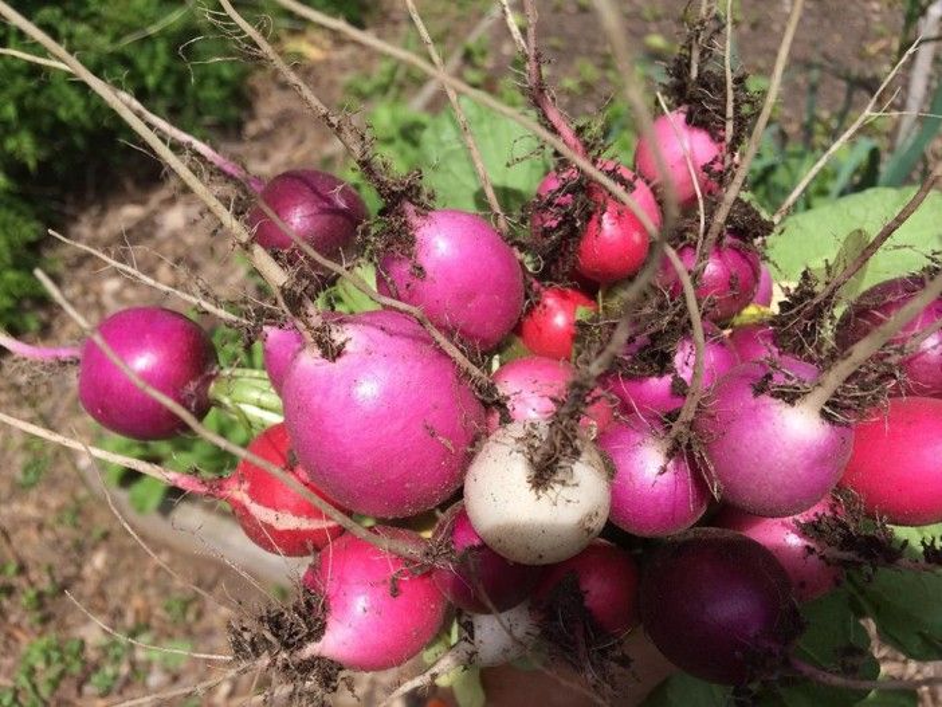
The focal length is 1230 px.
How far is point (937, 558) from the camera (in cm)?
26.1
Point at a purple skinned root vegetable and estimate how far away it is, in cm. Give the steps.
Location: (381, 416)
Endpoints: (333, 322), (432, 505)
Apparent size = √((432 - 333)² + (505 - 322)²) = 208 px
Real size ≈ 4.4 cm
Depth = focal length · real size / apparent size = 1230 · 4.4 / 208 = 26.0 cm
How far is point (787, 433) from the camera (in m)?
0.245
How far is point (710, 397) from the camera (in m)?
0.257
